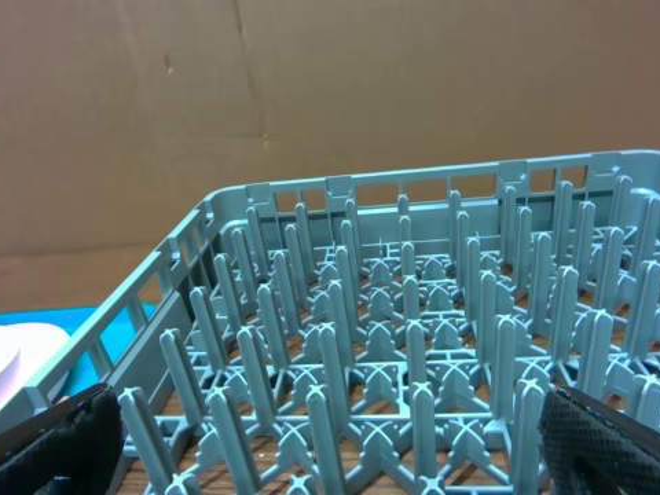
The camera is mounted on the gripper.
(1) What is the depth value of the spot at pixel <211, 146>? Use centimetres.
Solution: Its depth is about 59.3 cm.
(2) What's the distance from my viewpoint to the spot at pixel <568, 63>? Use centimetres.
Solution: Close to 51.8 cm.
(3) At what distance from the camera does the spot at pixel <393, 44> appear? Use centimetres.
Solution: About 52.4 cm from the camera.
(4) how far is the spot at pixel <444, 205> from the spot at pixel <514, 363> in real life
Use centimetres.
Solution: Just about 23.0 cm.
